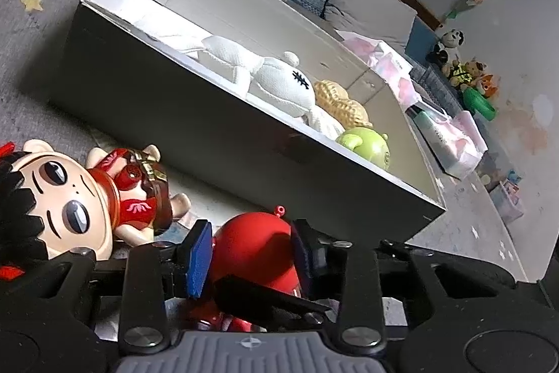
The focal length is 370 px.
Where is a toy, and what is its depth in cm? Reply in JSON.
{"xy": [363, 141], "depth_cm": 27.4}
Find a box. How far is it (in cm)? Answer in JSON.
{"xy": [137, 84], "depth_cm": 18.2}
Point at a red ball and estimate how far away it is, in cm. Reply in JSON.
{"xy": [254, 245], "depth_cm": 16.5}
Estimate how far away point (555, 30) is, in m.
1.763
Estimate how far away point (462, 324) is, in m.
0.058
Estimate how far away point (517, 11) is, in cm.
203.1
